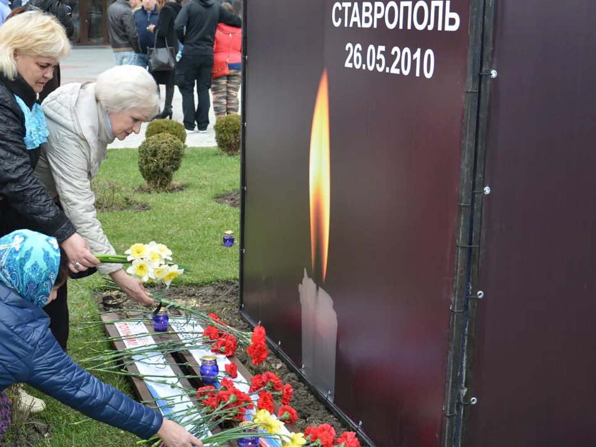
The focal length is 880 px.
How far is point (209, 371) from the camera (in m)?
3.834
